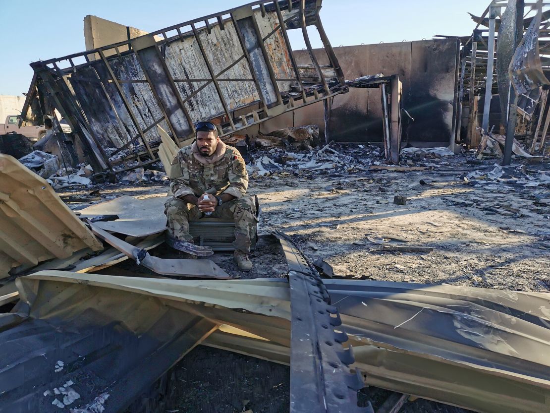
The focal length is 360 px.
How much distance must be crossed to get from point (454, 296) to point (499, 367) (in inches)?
18.5

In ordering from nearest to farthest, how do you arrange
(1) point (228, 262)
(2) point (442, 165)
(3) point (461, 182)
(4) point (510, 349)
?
(4) point (510, 349)
(1) point (228, 262)
(3) point (461, 182)
(2) point (442, 165)

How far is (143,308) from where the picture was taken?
1.67 meters

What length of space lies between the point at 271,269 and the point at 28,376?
6.49 ft

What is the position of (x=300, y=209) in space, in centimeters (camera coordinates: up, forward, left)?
(-5, 527, -38)

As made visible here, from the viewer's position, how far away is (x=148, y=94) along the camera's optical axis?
7.51 meters

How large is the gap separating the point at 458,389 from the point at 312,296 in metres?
0.65

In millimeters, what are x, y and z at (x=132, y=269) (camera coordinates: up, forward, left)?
(-465, 2604, 1048)

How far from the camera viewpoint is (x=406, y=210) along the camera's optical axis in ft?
16.8

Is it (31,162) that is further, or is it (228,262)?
(31,162)

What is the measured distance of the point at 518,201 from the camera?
5340 mm

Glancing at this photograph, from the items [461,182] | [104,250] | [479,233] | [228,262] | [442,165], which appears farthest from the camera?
[442,165]

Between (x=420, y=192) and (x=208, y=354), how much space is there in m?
5.49

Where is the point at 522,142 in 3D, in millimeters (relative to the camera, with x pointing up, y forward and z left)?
(1980, 10914, -7593)

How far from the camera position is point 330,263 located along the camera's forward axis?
10.5ft

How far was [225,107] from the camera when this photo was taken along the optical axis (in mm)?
7625

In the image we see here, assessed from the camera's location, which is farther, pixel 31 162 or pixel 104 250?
pixel 31 162

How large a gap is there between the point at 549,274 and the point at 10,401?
3.52 meters

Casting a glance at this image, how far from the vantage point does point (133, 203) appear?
4344mm

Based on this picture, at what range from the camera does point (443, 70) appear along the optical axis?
12.2m

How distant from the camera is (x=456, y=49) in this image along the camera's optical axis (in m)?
12.0

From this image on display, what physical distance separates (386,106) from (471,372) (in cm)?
891
